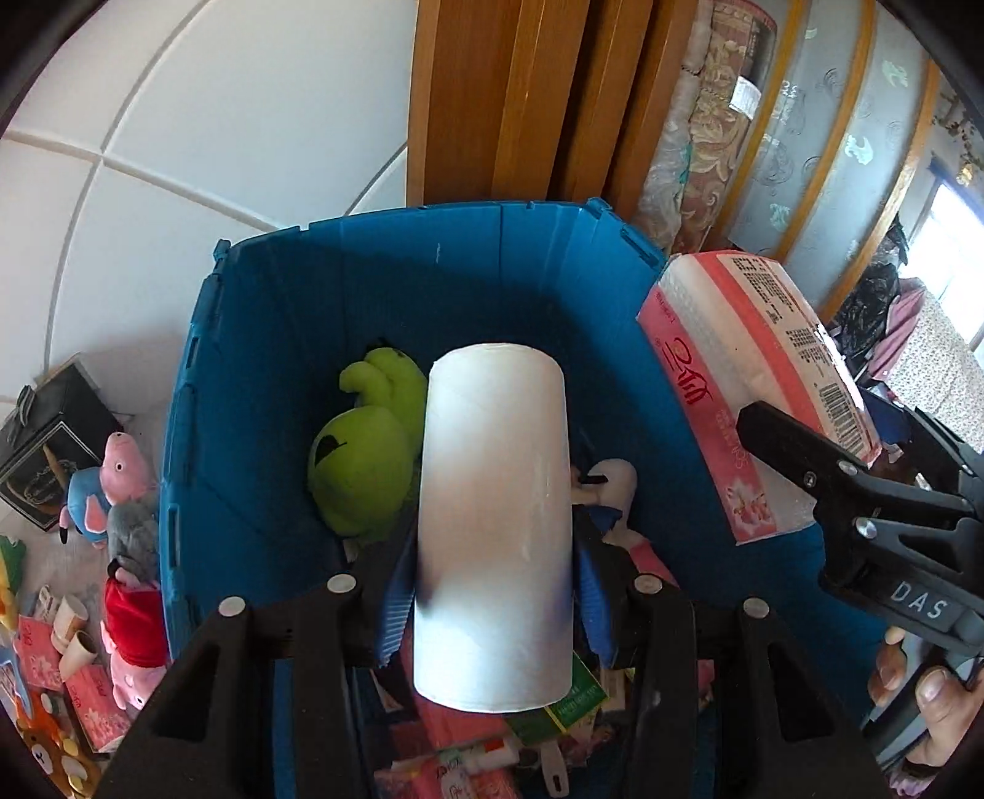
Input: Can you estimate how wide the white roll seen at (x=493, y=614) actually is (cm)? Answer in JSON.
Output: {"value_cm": 4.1}
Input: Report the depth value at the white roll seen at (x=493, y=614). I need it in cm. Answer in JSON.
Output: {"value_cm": 8.3}
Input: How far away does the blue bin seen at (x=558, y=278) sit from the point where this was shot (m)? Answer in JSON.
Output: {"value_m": 0.442}
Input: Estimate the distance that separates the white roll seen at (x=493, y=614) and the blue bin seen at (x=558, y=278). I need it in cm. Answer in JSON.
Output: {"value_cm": 42.9}
